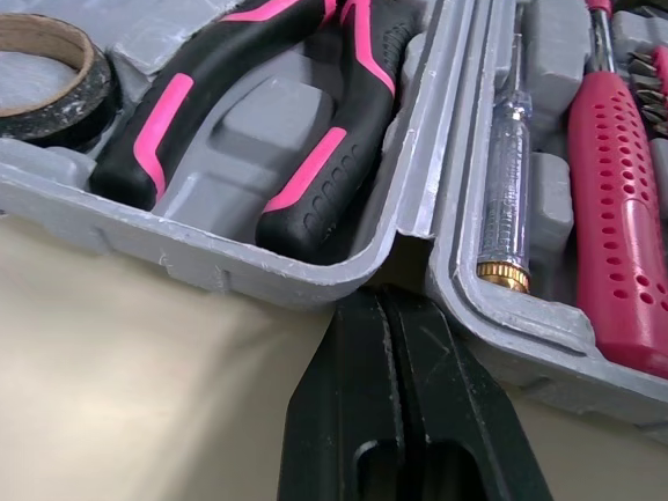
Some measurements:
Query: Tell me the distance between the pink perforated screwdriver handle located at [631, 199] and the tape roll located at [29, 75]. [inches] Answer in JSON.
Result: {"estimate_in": 5.4}
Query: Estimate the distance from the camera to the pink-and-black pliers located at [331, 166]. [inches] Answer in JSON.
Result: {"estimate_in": 3.5}
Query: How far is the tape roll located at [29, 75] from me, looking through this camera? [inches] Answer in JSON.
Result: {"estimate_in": 3.8}
